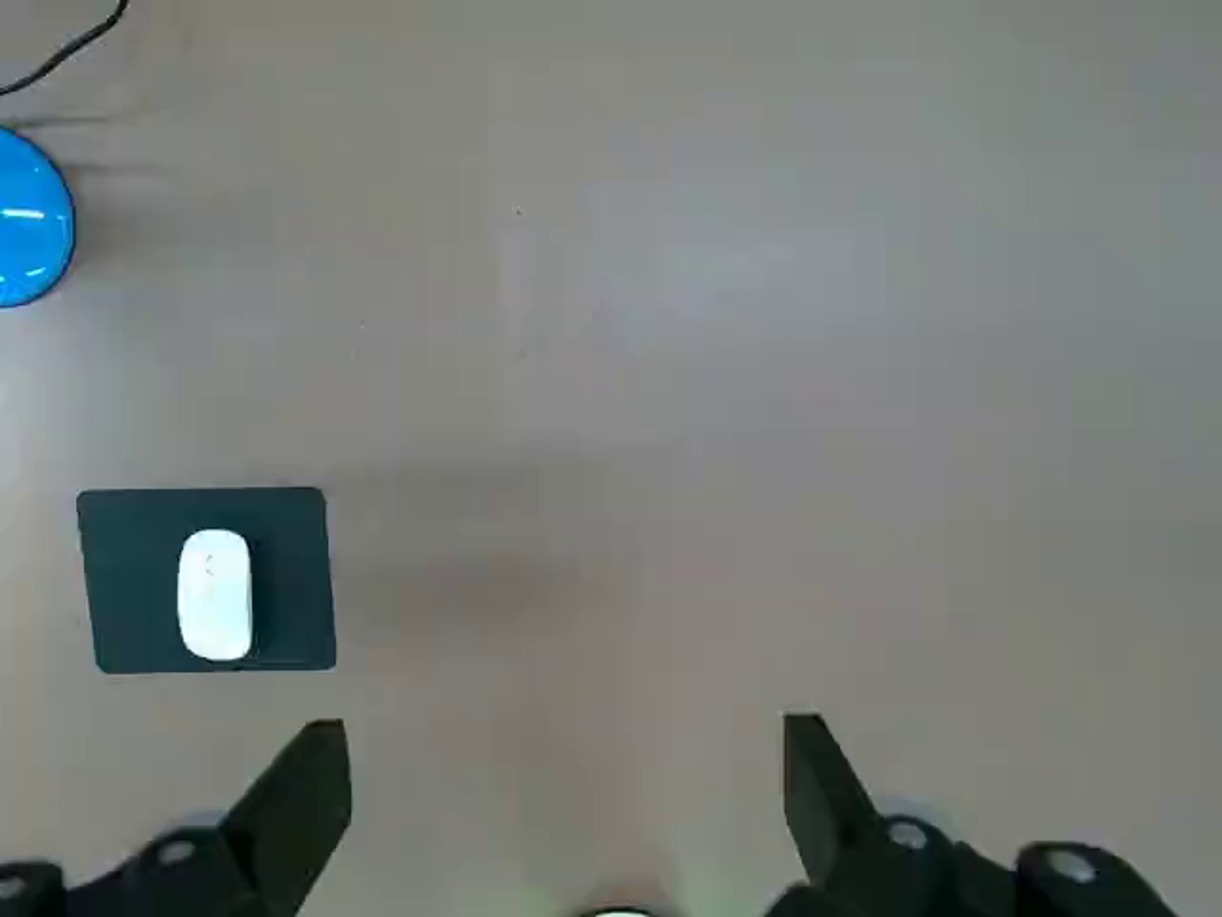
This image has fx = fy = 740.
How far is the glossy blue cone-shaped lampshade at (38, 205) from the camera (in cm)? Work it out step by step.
Real size ≈ 11.1 cm
Opposite edges: (38, 149), (38, 297)
Apparent size = 297 − 149 = 148 px
Depth = focal length × real size ÷ apparent size = 740 × 11.1 ÷ 148 = 55.5 cm
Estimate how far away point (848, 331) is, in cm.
61.3
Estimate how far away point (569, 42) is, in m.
0.574
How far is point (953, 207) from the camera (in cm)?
59.9
